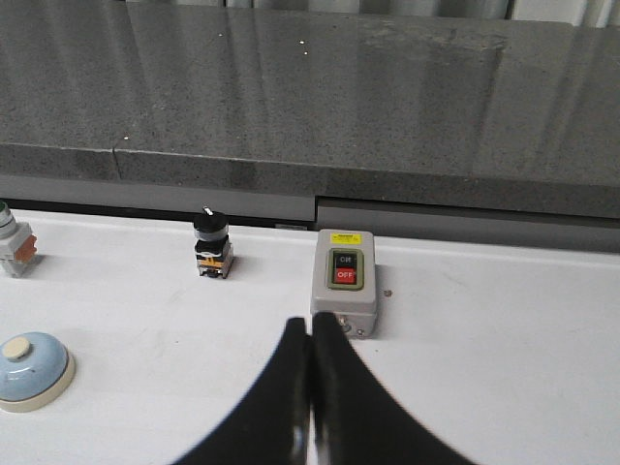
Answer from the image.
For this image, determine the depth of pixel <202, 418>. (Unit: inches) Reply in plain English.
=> I'd estimate 14.9 inches.
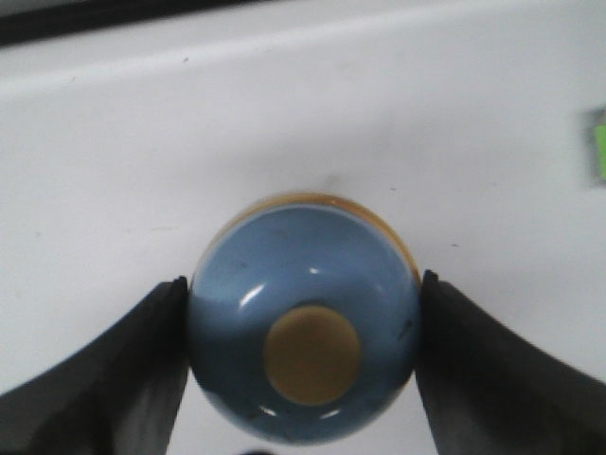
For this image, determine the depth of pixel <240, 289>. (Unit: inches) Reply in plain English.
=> I'd estimate 3.8 inches.
